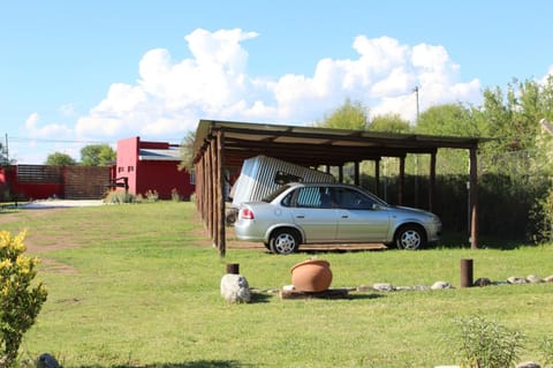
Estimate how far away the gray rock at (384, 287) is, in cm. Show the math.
Edge pixels: (372, 287), (394, 287)
Physical span ≈ 32.2 cm
Span in the image = 394 − 372 = 22 px
Focal length ≈ 690 px
Distance from the camera = focal length × physical span / span in the image = 690 × 32.2 / 22 = 1009.9 cm
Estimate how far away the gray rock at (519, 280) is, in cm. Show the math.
Edge pixels: (506, 281), (528, 281)
Physical span ≈ 32.4 cm
Span in the image = 528 − 506 = 22 px
Distance from the camera = focal length × physical span / span in the image = 690 × 32.4 / 22 = 1016.2 cm
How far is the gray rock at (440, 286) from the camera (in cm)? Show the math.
Edge pixels: (430, 286), (451, 284)
Physical span ≈ 30.1 cm
Span in the image = √((451 − 430)² + (286 − 284)²) = 21 px
Distance from the camera = focal length × physical span / span in the image = 690 × 30.1 / 21 = 989.0 cm
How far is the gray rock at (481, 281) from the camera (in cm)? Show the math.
Edge pixels: (473, 282), (491, 282)
Physical span ≈ 26.6 cm
Span in the image = 491 − 473 = 18 px
Distance from the camera = focal length × physical span / span in the image = 690 × 26.6 / 18 = 1019.7 cm
